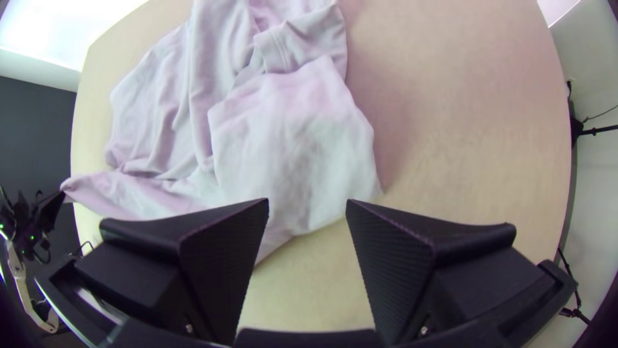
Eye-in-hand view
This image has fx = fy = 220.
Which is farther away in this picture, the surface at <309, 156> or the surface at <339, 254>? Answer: the surface at <339, 254>
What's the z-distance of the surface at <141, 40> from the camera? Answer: 31.1 cm
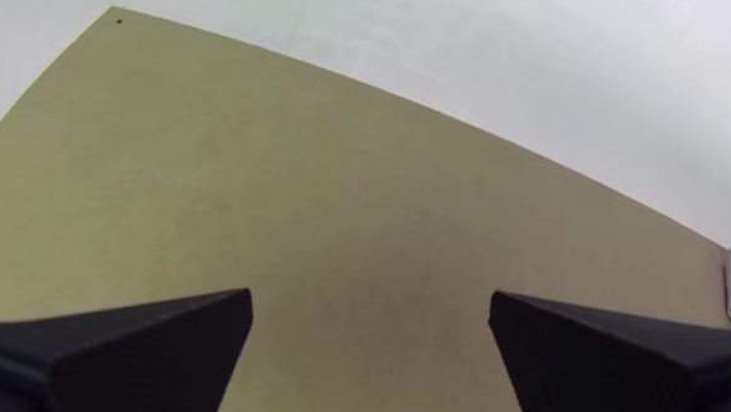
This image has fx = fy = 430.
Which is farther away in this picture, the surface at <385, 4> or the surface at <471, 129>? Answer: the surface at <471, 129>
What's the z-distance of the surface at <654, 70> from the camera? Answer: 40.2 cm
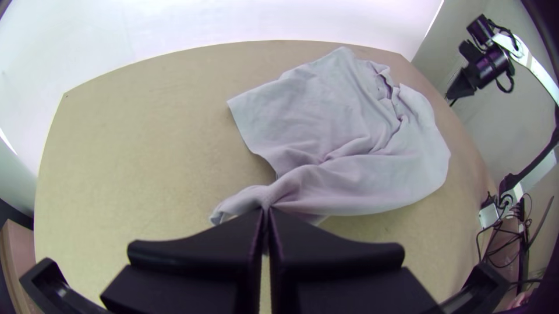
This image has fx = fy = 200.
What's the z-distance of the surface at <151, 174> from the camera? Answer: 23.6 cm
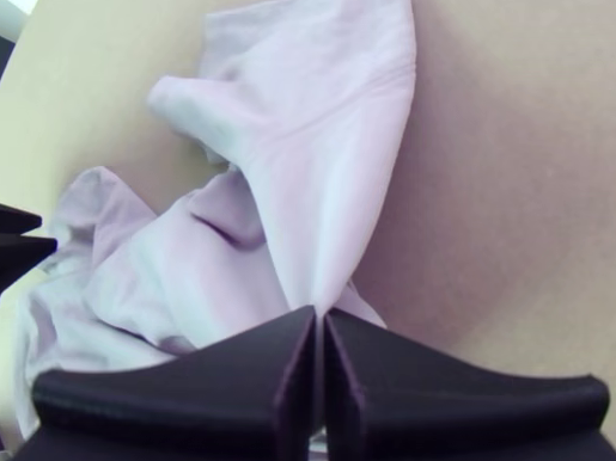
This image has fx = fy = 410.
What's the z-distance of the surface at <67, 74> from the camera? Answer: 37.6 cm
